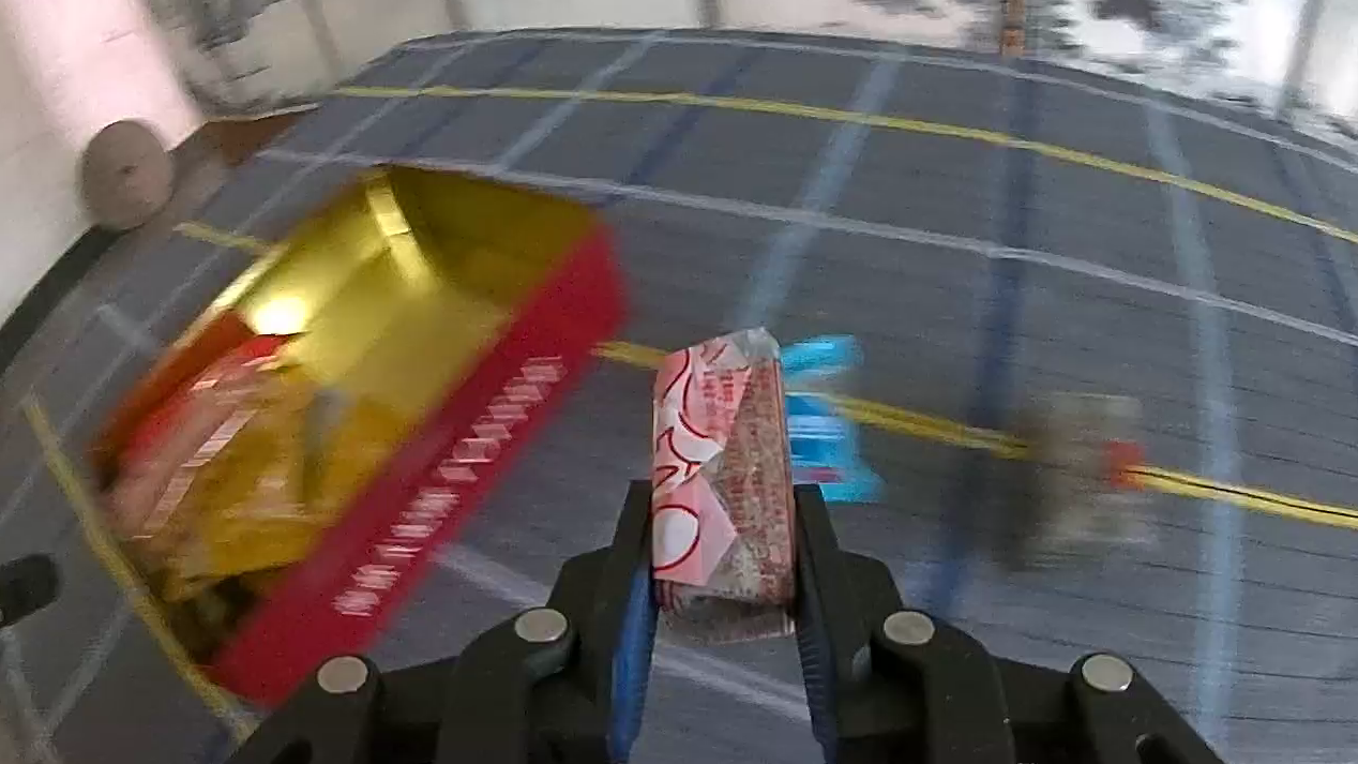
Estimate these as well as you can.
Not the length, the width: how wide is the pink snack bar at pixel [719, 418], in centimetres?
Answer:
Approximately 2.2 centimetres.
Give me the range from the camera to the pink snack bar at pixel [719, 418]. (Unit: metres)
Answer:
I'd say 0.110 metres.
